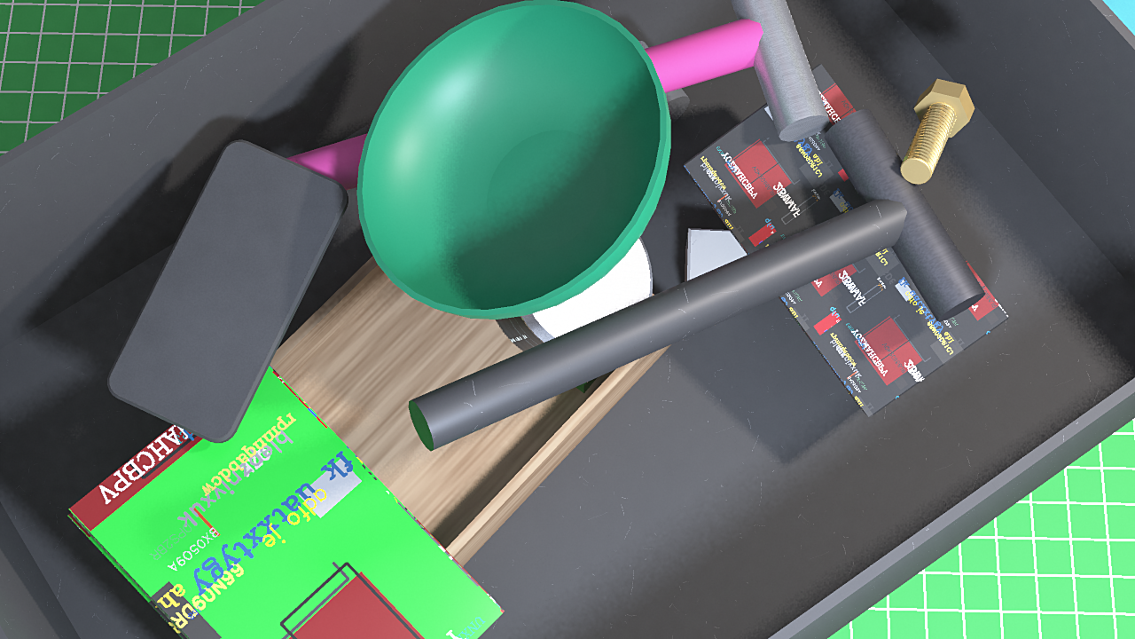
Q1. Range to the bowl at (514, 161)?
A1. 0.860 m

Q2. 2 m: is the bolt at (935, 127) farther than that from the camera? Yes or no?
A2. no

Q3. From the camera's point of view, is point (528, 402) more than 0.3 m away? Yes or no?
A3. yes

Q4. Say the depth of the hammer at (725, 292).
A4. 0.798 m

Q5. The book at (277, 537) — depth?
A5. 0.850 m

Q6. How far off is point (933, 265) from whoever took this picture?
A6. 0.827 m

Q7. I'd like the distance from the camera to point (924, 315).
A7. 0.873 m

